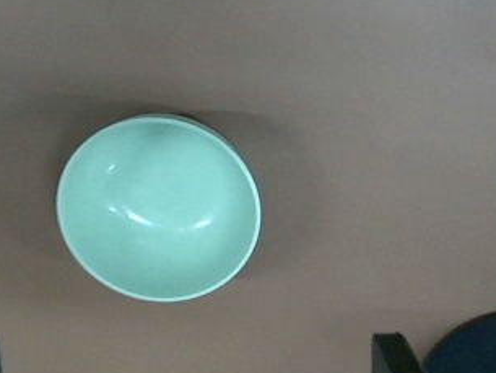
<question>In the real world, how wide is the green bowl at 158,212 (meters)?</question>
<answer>0.137m</answer>
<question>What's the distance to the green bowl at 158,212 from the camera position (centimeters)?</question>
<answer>46.1cm</answer>
